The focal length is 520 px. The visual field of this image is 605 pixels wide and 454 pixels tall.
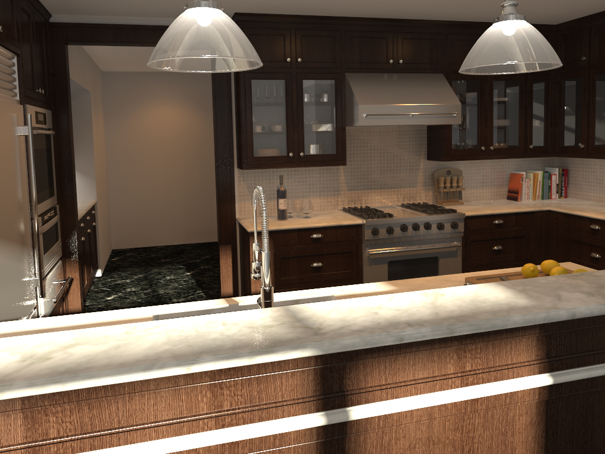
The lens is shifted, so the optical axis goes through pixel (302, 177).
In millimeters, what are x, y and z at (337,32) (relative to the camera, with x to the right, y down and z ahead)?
(291, -1222, 4386)

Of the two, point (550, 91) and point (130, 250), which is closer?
point (550, 91)

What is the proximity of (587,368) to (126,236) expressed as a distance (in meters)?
7.10

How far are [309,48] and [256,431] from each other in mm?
3517

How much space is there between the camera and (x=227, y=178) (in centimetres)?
452

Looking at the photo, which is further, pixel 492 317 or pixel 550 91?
pixel 550 91

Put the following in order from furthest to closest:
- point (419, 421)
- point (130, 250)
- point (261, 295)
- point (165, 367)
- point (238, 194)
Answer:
point (130, 250)
point (238, 194)
point (261, 295)
point (419, 421)
point (165, 367)

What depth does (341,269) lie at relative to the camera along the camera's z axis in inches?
167

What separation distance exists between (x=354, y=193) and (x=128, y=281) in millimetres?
2893

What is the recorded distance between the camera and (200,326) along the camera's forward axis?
1435mm

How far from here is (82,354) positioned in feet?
4.14

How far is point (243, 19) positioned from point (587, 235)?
10.9ft

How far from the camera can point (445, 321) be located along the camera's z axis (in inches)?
56.1

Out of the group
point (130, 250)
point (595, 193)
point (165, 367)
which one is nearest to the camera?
point (165, 367)

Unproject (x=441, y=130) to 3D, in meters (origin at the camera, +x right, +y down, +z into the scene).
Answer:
(1.26, -0.42, 4.74)

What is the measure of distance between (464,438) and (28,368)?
3.77 ft

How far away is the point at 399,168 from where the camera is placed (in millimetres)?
4957

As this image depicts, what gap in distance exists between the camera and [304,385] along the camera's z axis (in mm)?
1316

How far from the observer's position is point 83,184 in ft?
19.9

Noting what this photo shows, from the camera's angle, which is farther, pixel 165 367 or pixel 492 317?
pixel 492 317

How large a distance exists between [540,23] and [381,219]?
245cm

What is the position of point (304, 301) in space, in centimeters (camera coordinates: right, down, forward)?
(1, 54, 228)

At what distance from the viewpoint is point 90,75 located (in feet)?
19.8
